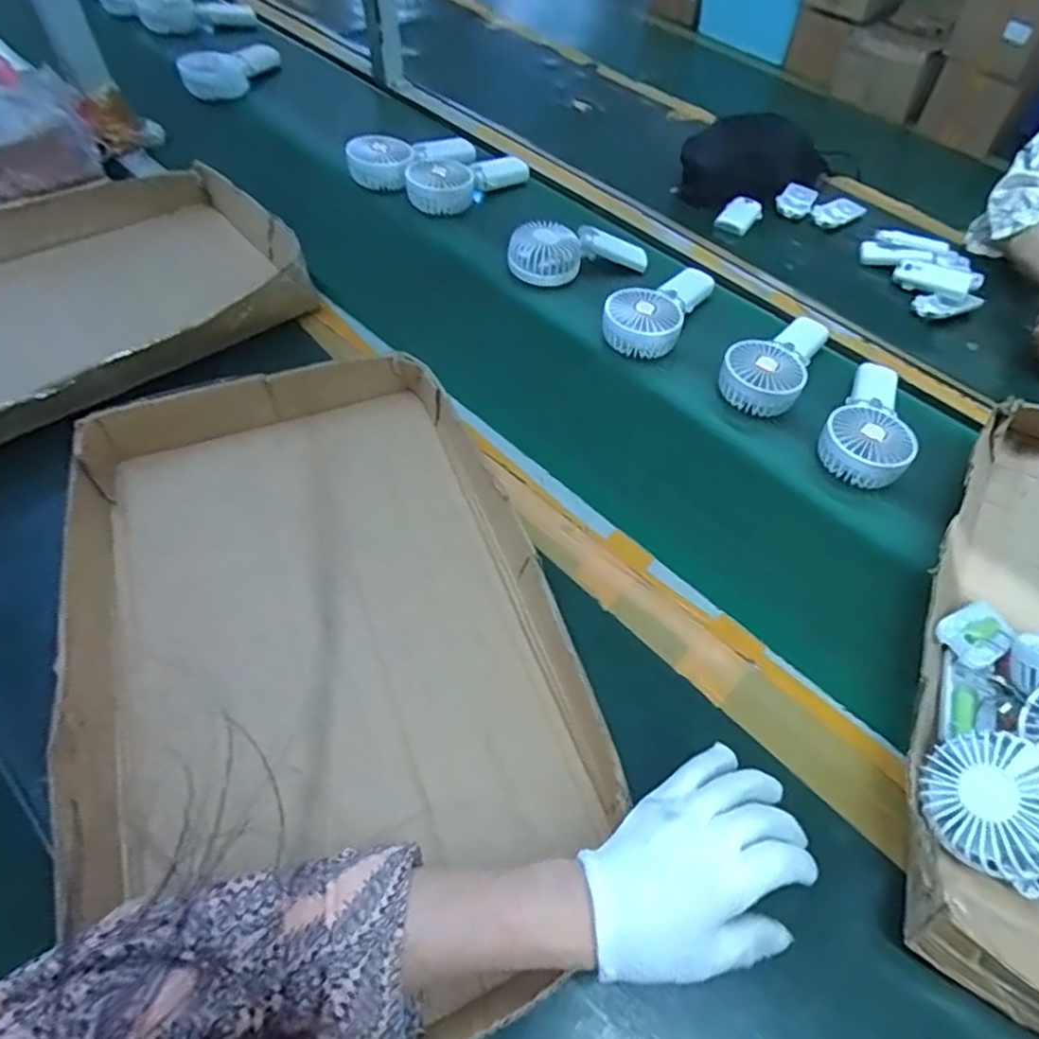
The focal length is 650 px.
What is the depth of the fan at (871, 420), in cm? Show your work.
Opposite edges: (868, 362), (868, 490)
Physical size ≈ 13.7 cm
Size in the image = 490 - 362 = 128 px
Distance = focal length * physical size / size in the image = 650 * 13.7 / 128 = 69.6 cm
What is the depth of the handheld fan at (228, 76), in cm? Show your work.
Opposite edges: (179, 77), (281, 64)
Physical size ≈ 17.7 cm
Size in the image = sqrt((281 - 179)^2 + (77 - 64)^2) = 103 px
Distance = focal length * physical size / size in the image = 650 * 17.7 / 103 = 111.7 cm
